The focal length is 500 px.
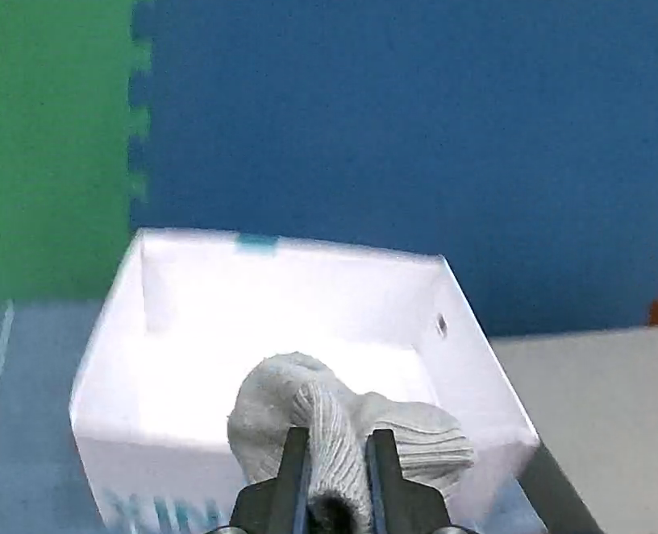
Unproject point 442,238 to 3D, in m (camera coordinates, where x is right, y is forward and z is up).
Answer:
(0.158, 0.685, 0.042)

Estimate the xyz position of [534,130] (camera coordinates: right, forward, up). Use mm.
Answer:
(271, 609, 188)

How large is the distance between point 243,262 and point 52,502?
267mm

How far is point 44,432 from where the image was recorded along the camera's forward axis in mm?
350

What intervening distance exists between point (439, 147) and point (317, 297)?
0.859 feet

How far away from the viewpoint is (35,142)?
1.544ft

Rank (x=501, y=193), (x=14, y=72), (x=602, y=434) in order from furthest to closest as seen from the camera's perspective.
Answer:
1. (x=501, y=193)
2. (x=602, y=434)
3. (x=14, y=72)

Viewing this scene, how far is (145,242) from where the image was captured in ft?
1.40

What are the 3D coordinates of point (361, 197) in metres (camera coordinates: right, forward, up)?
(0.041, 0.621, 0.087)

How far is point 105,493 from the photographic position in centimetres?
27.4

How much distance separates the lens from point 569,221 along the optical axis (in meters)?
0.71

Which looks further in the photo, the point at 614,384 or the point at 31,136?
the point at 614,384

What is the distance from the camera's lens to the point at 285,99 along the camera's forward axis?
0.52 metres

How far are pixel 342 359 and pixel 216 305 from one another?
0.449 feet

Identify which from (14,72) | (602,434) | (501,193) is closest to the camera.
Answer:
(14,72)

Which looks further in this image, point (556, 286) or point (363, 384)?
point (556, 286)

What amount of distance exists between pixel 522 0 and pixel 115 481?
61.3cm

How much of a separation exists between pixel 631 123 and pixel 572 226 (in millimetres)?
194

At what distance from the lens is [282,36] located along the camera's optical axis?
47.5cm

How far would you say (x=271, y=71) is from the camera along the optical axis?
0.50 meters

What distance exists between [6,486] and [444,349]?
0.40m

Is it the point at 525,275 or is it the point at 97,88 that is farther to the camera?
the point at 525,275

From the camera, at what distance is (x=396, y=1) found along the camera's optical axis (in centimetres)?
47.1
